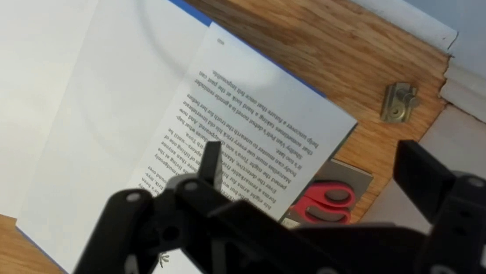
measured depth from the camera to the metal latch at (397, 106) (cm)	27
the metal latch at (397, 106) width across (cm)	3
